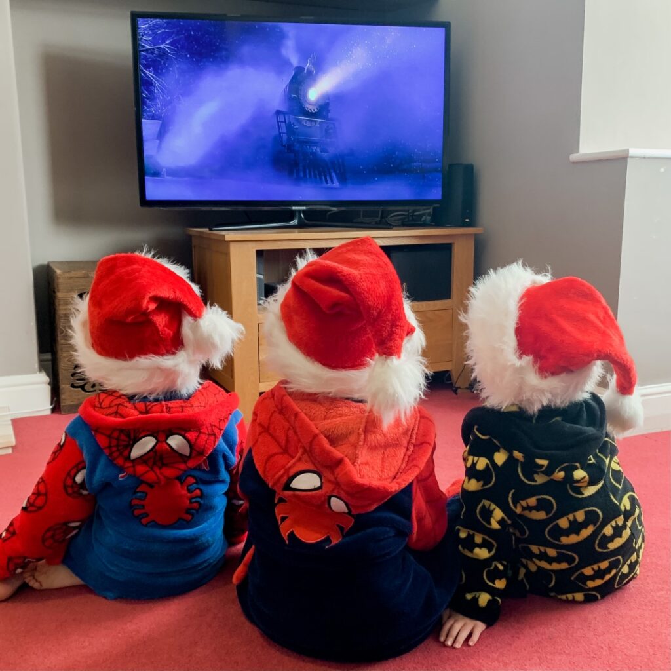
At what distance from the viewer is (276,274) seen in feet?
8.48

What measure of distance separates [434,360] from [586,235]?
2.34 feet

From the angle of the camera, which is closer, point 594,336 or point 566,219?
point 594,336

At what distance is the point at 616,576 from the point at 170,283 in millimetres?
909

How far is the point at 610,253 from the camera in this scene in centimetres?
203

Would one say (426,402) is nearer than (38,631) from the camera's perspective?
No

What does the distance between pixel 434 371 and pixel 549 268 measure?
73 centimetres

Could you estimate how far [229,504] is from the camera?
136 centimetres

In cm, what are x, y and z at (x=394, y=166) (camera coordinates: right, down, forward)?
(22, -63, 257)

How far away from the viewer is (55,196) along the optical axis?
263 cm

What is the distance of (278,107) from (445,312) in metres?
0.96

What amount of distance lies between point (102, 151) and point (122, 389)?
1.84 meters

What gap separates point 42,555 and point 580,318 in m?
0.97

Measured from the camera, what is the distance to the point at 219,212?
2.89 meters

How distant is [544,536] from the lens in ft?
3.68

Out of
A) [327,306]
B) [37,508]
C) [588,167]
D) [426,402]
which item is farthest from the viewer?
[426,402]

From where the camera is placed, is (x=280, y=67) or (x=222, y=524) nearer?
(x=222, y=524)

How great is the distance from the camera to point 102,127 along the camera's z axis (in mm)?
2660

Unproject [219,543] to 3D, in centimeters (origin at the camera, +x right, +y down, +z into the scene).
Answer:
(-21, 39, 127)

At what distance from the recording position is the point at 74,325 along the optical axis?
119 centimetres

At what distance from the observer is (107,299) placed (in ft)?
3.54

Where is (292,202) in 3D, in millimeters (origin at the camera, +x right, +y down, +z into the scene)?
(-159, -494, 2533)

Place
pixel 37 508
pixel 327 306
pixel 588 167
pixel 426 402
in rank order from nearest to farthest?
pixel 327 306 → pixel 37 508 → pixel 588 167 → pixel 426 402
